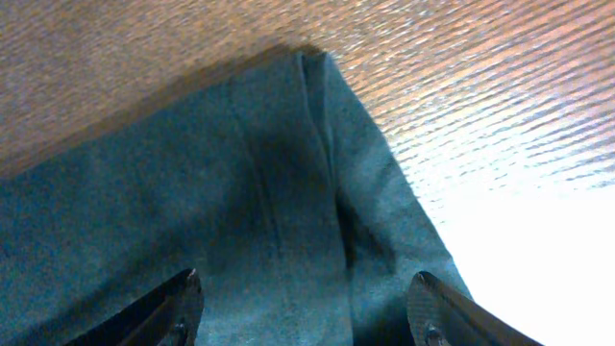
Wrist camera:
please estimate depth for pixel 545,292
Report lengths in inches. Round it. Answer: 4 inches from the camera.
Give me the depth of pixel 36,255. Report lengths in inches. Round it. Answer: That's 5 inches.
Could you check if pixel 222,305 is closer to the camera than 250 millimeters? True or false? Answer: True.
